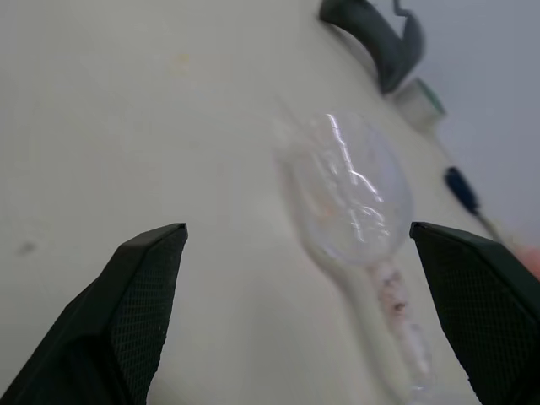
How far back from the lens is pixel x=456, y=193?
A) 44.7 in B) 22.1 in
B) 22.1 in
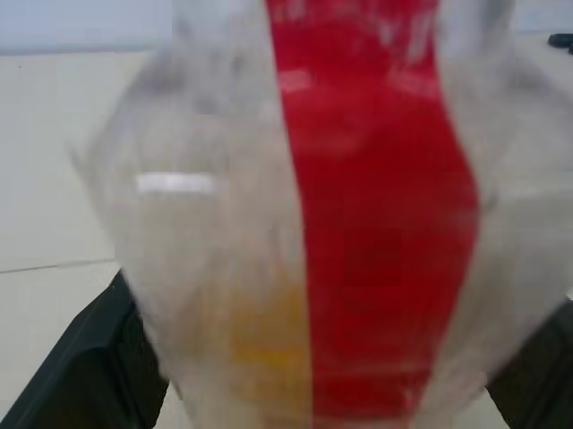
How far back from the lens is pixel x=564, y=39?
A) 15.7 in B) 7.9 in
A) 15.7 in
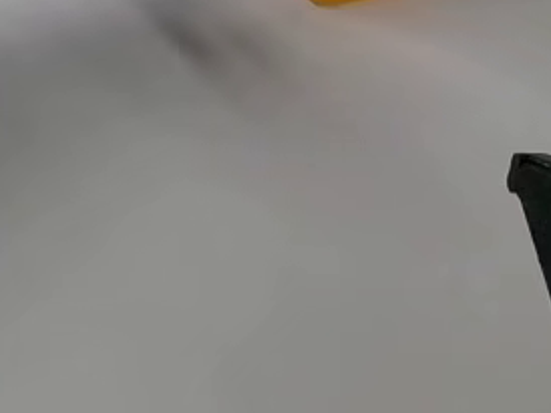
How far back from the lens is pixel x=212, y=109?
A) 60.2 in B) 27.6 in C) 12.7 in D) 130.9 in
C) 12.7 in
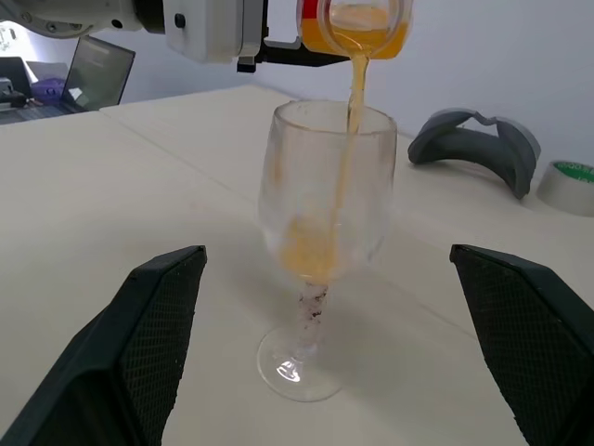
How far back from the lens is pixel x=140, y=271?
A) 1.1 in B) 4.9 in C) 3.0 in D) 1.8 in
C) 3.0 in
